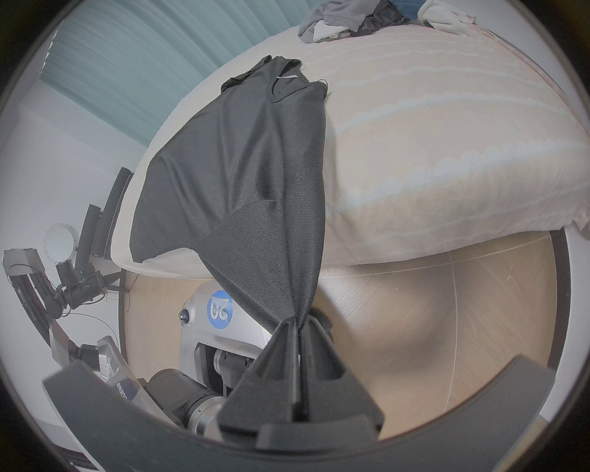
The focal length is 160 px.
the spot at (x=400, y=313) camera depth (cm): 38
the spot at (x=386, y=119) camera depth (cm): 11
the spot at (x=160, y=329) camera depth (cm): 87
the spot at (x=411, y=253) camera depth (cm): 22
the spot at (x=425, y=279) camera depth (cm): 38
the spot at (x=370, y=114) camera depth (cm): 12
